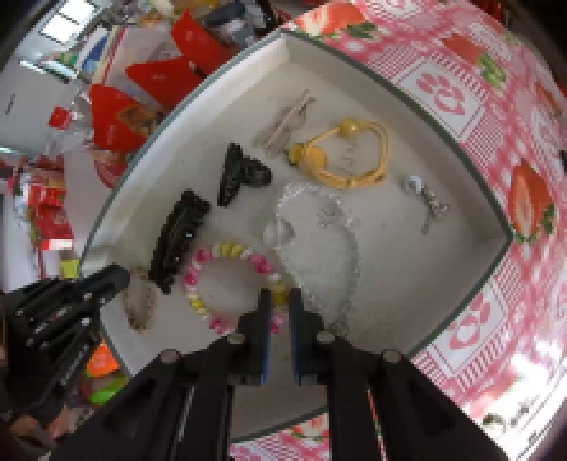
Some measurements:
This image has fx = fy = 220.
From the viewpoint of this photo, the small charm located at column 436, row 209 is 10.6 centimeters away.
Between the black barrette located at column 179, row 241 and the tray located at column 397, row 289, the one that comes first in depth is the tray.
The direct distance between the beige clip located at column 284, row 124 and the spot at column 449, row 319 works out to 15.1 centimeters.
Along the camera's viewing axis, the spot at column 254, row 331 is 8.2 centimeters out.
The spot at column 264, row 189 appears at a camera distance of 13.2 centimeters.
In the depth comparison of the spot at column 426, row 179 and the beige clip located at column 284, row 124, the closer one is the spot at column 426, row 179.
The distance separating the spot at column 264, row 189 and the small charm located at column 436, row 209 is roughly 10.8 centimeters.
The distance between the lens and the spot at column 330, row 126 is 12.3 centimeters.
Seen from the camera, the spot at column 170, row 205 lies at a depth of 15.2 centimeters.
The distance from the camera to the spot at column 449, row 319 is 7.9 centimeters.
